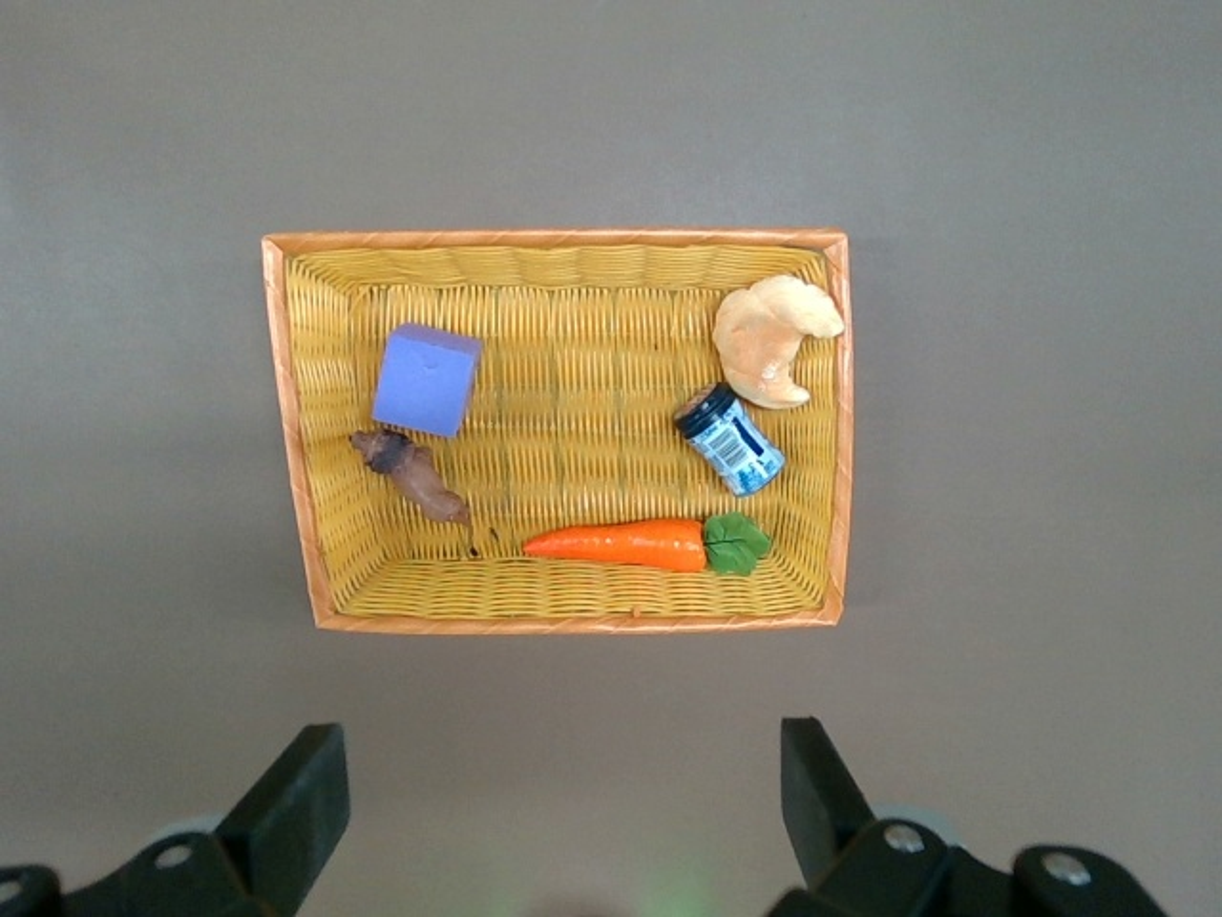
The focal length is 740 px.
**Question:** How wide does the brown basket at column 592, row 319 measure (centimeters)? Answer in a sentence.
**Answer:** The physical width of the brown basket at column 592, row 319 comes out to 39.1 cm.

